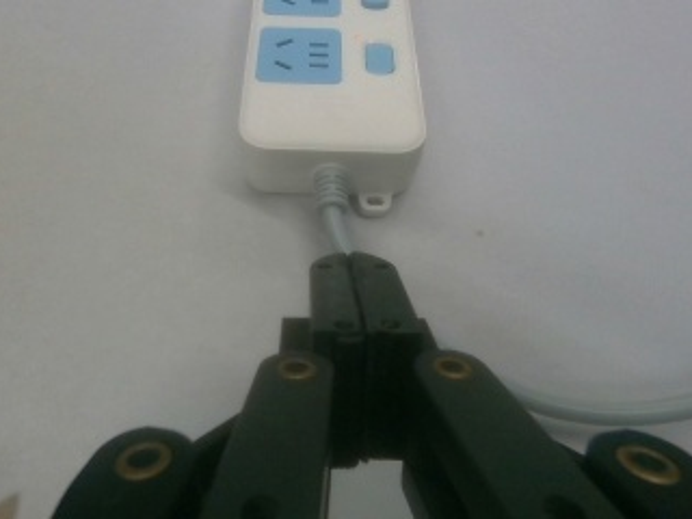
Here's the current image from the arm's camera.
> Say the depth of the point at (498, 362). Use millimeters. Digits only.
169
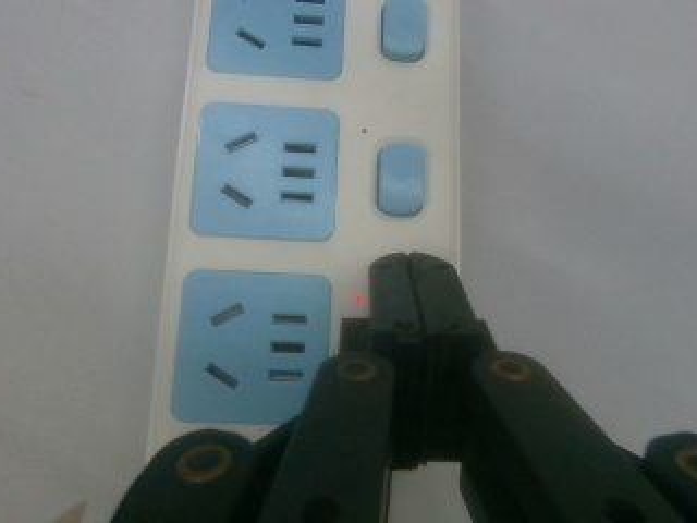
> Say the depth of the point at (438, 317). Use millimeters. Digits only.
79
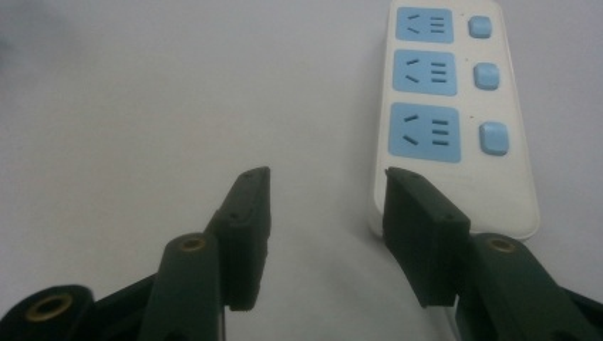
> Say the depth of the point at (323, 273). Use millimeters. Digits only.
154
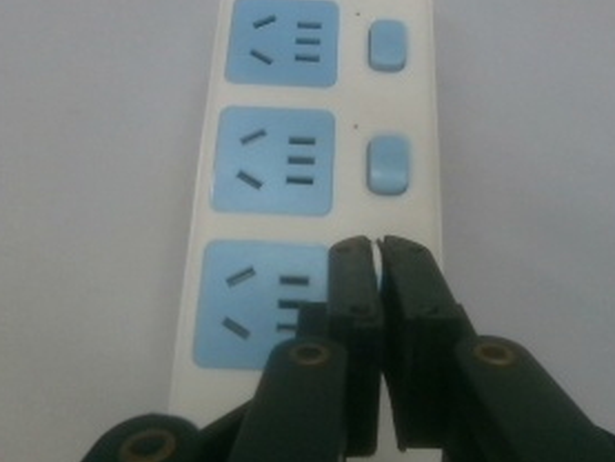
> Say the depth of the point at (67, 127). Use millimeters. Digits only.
178
